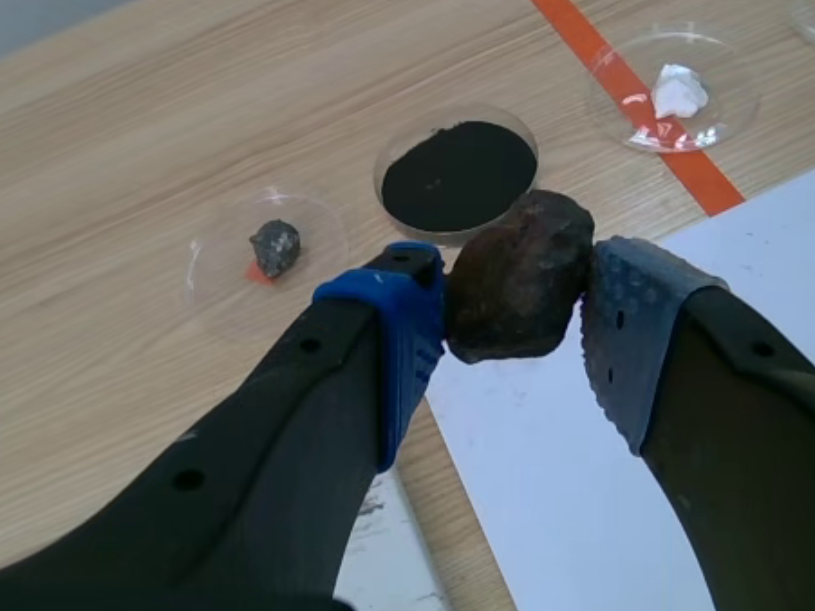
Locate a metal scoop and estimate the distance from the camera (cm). I'd need a view that shows the metal scoop, and this one doesn't.
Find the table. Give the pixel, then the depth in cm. [47, 373], 37.0 centimetres
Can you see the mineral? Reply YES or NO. YES
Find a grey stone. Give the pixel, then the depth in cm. [275, 246], 36.2 centimetres
